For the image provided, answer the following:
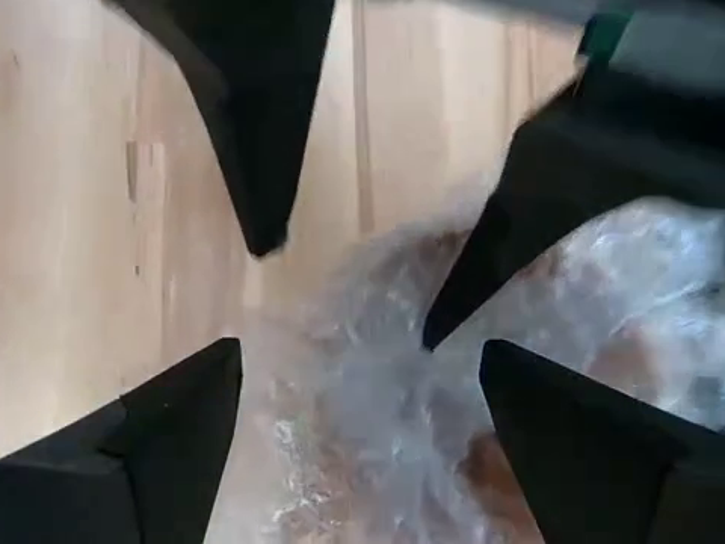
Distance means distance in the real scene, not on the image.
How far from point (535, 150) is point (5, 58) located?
0.252 meters

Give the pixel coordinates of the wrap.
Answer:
[394,377]

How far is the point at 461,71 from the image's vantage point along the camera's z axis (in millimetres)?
253

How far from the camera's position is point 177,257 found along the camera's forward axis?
21.9 cm

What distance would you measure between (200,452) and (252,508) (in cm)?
15.0

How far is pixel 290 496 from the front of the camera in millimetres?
209

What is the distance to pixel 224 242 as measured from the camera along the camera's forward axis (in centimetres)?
22.3

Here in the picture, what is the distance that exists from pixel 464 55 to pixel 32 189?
0.725 ft

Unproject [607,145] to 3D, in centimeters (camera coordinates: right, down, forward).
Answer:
(4.5, -2.3, 9.3)

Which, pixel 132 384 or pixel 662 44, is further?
pixel 132 384

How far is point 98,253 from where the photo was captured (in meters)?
0.214

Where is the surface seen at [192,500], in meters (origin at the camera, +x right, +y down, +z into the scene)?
(-0.027, 0.037, 0.075)

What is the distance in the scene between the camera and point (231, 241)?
0.224 meters

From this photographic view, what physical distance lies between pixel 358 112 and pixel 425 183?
0.158ft

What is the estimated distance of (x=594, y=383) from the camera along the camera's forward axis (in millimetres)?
85

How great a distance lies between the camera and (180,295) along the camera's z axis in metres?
0.217

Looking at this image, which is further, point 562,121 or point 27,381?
point 27,381

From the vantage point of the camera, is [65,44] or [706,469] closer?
[706,469]
